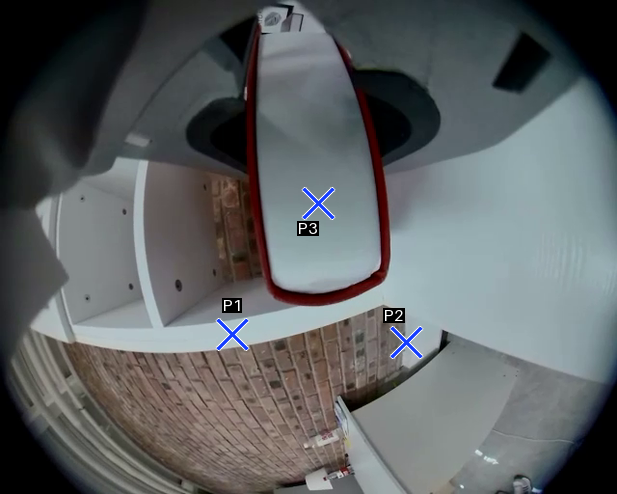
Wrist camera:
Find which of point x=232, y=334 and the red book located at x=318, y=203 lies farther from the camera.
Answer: Point x=232, y=334, it's more distant.
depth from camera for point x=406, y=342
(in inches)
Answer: Somewhere near 22 in.
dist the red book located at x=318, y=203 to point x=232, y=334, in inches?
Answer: Estimated: 5 in.
